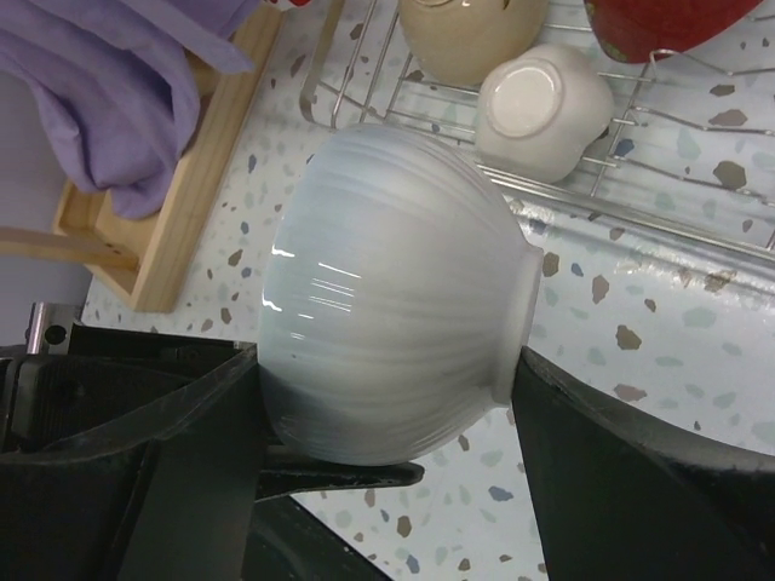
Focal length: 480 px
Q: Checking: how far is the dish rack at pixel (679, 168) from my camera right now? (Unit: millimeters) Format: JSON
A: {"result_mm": 328}
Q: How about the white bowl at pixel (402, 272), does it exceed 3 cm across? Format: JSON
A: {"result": true}
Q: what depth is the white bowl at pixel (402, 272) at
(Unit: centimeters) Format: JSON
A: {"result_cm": 12.0}
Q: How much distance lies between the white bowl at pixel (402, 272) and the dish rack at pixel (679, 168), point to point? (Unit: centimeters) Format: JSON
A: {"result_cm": 29.7}
